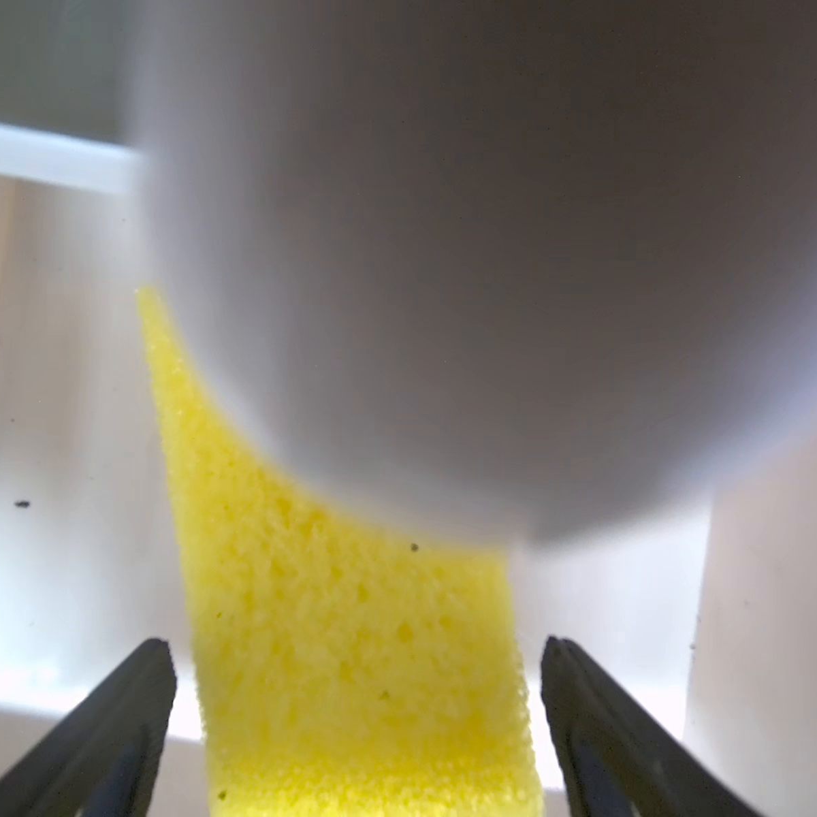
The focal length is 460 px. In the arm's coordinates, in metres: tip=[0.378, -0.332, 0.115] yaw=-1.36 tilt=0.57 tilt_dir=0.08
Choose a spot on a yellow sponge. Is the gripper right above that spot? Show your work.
Yellow sponge: pixel (321, 600)
Going straight down, the gripper lands at: (364, 660)
Gap right in the image ~ -0.008 m
Gap up in the image ~ 0.013 m
Image right, in the arm's axes = (cos(yaw), sin(yaw)) = (cos(-1.36), sin(-1.36)) = (0.209, -0.978)
Image up, in the arm's axes = (-sin(yaw), cos(yaw)) = (0.978, 0.209)
Move = gap right * image right + gap up * image up = -0.008 * (0.209, -0.978) + 0.013 * (0.978, 0.209) = (0.011, 0.011) m
New position = tip + move = (0.378, -0.332) + (0.011, 0.011) = (0.389, -0.321) m
Distance to move = sqrt(0.011**2 + 0.011**2) = 0.016 m
Lined up (within 0.02 m)? 0.016 < 0.02, so yes
